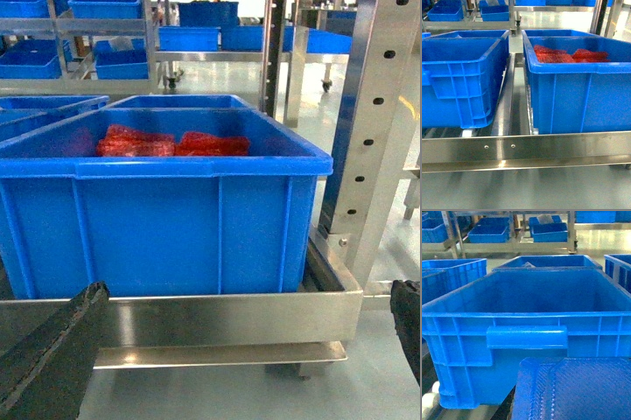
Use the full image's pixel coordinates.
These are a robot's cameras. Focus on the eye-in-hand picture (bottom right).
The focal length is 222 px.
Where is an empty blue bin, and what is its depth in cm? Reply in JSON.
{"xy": [529, 331], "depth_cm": 27.1}
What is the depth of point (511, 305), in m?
0.703
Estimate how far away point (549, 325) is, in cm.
27.7
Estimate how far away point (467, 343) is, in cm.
29.5
